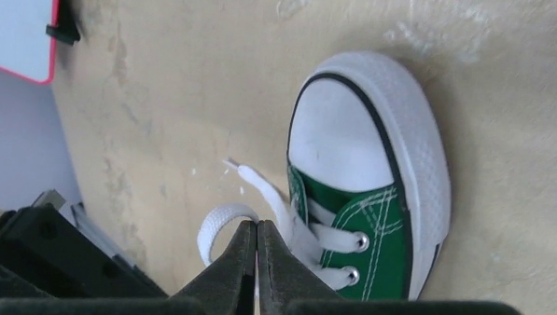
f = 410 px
spatial distance the point at [117, 196] to the point at [65, 111] (centimetres): 17.2
camera proximity the point at [65, 111] vs the point at [355, 253]: point at [355, 253]
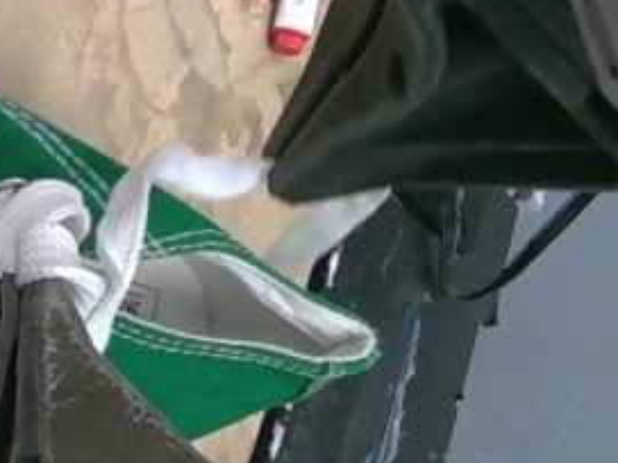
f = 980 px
spatial distance the point at [216, 150] to the point at [269, 393] (centimetres): 10.0
camera proximity the point at [273, 300] vs the point at [98, 280]: point at [98, 280]
